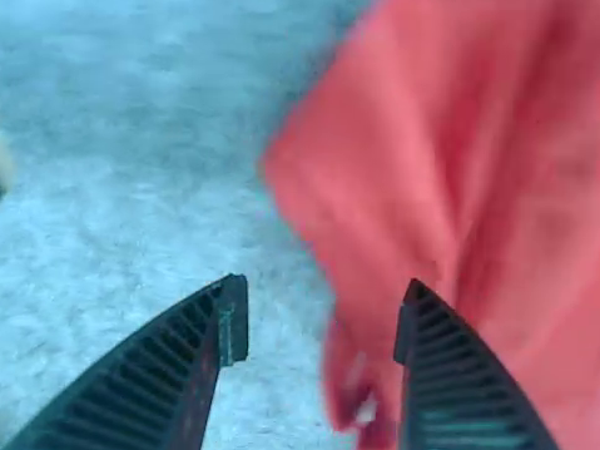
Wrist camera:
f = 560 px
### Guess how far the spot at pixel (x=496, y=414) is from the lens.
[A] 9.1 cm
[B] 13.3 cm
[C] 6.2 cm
A

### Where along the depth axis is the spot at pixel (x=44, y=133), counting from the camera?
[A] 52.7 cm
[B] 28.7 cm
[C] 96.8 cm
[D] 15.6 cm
D

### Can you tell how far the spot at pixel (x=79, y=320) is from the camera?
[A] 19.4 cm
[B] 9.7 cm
A

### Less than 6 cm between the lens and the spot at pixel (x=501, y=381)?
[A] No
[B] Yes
A

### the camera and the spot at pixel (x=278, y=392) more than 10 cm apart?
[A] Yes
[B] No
A

